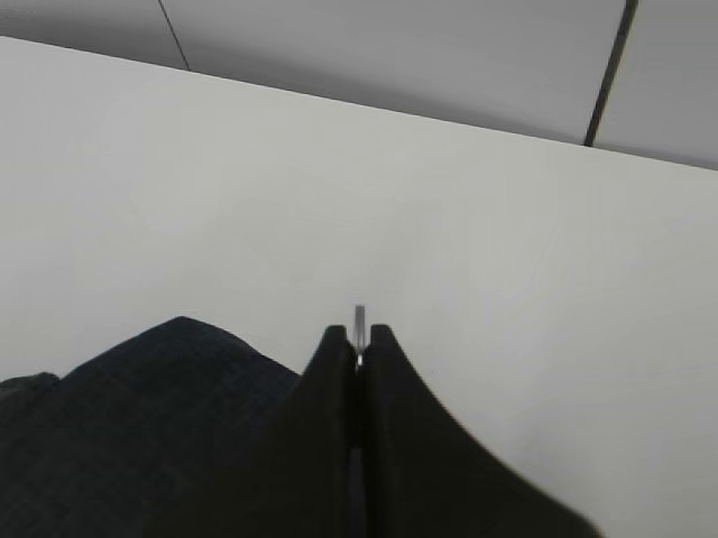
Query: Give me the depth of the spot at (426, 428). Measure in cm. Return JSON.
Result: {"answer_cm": 7.9}
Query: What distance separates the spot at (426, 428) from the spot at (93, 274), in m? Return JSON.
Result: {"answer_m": 0.382}
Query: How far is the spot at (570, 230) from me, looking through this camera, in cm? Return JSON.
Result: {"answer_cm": 37.2}
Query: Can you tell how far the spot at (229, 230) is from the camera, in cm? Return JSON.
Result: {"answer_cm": 41.2}
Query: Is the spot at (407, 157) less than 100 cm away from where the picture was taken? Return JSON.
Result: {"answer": true}
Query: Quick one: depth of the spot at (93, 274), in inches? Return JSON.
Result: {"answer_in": 15.8}
